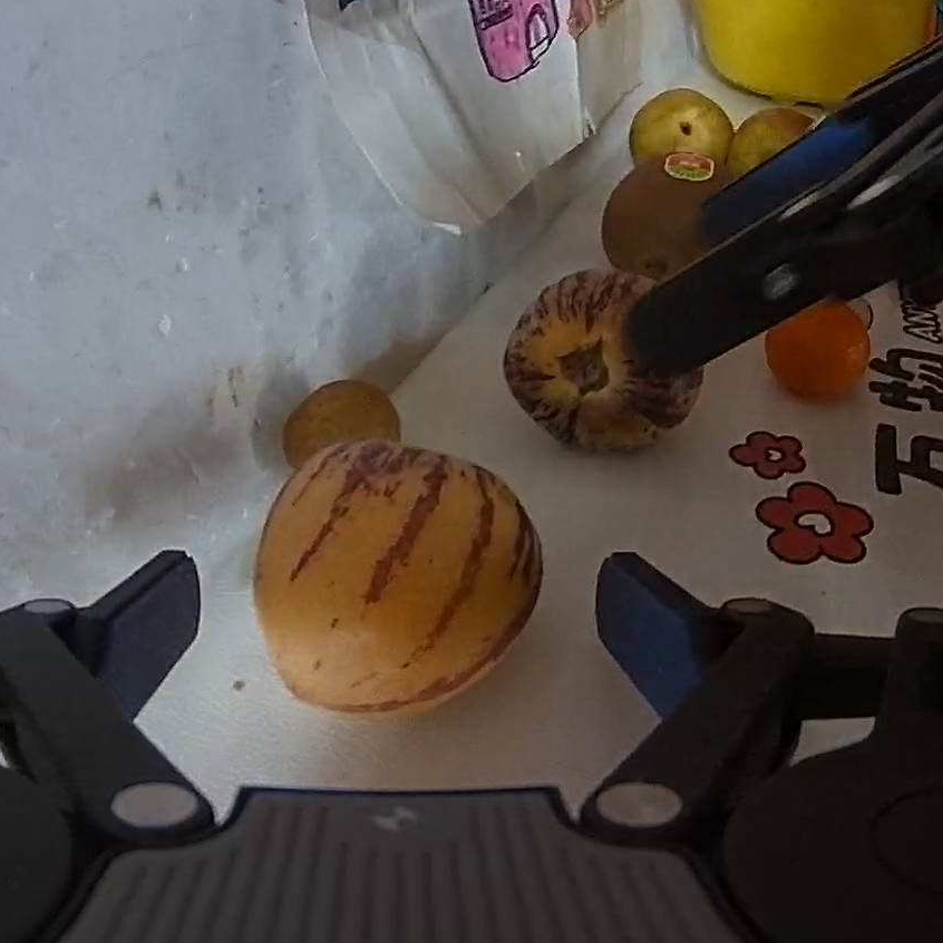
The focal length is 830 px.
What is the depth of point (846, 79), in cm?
48.6
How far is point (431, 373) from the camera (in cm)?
26.5
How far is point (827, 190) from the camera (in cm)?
13.0
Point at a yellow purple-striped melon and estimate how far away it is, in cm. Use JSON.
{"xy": [395, 574], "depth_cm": 13.2}
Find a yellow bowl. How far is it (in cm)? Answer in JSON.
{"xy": [801, 33], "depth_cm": 47.3}
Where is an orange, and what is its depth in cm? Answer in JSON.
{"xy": [817, 351], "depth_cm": 22.2}
